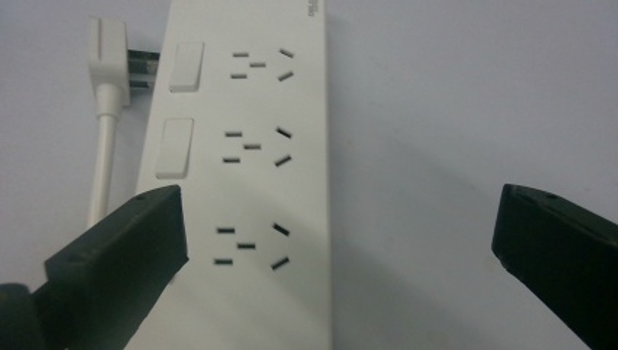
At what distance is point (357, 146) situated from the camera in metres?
0.17

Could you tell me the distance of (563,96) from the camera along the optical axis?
17.0cm

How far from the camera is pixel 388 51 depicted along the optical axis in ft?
0.60

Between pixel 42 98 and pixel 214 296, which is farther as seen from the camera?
pixel 42 98

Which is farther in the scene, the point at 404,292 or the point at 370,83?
the point at 370,83

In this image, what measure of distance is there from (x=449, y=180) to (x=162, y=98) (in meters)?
0.15

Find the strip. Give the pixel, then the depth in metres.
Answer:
(247, 166), 0.137 metres

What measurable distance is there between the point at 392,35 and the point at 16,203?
0.23m

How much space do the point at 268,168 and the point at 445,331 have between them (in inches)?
4.10

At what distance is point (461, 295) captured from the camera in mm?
141

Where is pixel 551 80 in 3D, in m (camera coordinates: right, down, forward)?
(0.135, -0.053, 0.174)

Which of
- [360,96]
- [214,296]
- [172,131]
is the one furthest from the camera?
[360,96]

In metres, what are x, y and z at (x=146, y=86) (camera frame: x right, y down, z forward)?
(-0.089, -0.049, 0.174)

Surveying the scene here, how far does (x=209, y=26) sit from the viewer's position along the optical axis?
0.16 meters

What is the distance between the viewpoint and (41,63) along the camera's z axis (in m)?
0.19

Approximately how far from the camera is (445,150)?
0.16 m

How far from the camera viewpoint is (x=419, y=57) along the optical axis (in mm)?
182

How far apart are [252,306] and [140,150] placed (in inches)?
4.13
